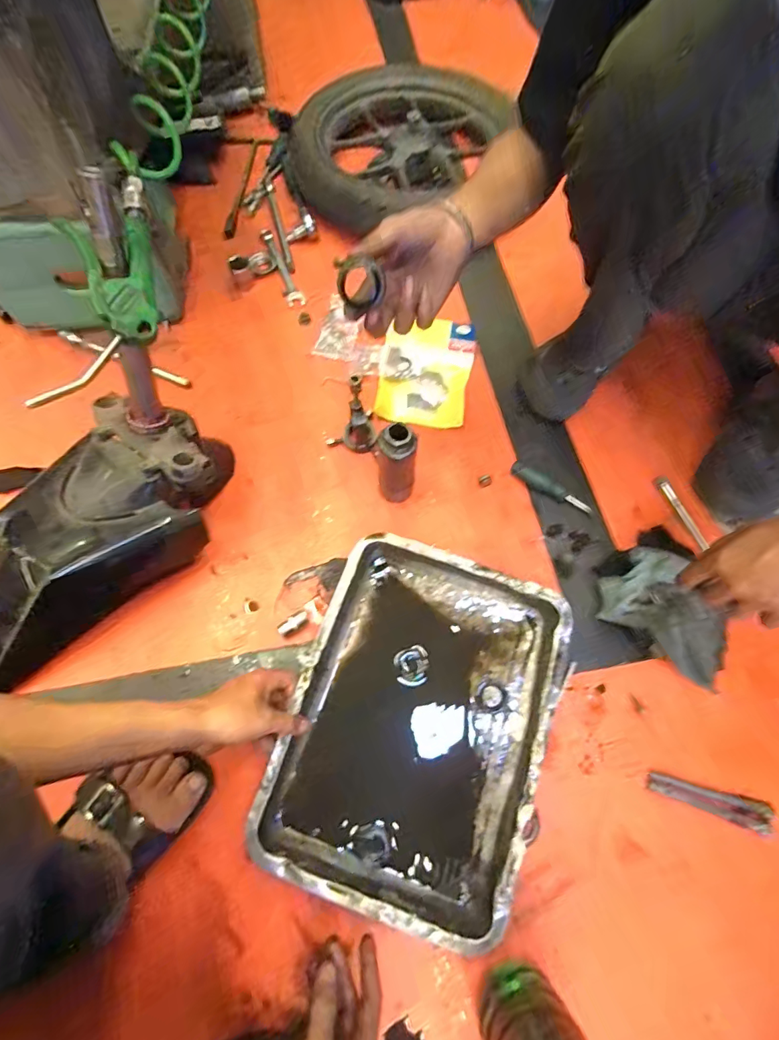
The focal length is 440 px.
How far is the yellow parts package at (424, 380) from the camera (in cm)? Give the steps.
Opposite edges: (436, 318), (435, 429)
Real size ≈ 18.0 cm
Size in pixels = √((436 - 435)² + (429 - 318)²) = 111 px
Depth = focal length · real size / size in pixels = 440 · 18.0 / 111 = 71.4 cm
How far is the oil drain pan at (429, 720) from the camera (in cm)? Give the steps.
Opposite edges: (491, 569), (364, 917)
Real size ≈ 44.0 cm
Size in pixels = √((491 - 364)² + (917 - 569)²) = 370 px
Depth = focal length · real size / size in pixels = 440 · 44.0 / 370 = 52.3 cm
